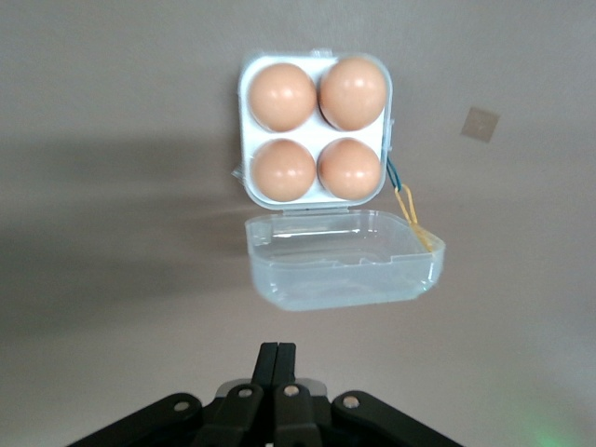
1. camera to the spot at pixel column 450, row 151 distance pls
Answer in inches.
Somewhere near 11.8in.
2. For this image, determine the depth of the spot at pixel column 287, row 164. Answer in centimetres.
The spot at pixel column 287, row 164 sits about 23.1cm away.
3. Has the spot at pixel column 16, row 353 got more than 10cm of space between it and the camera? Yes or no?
yes
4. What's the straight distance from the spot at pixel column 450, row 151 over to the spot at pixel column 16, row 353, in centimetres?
My estimate is 39.6cm.
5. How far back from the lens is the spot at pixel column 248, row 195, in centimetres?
28.3cm from the camera.
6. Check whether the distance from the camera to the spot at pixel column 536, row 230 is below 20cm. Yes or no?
no
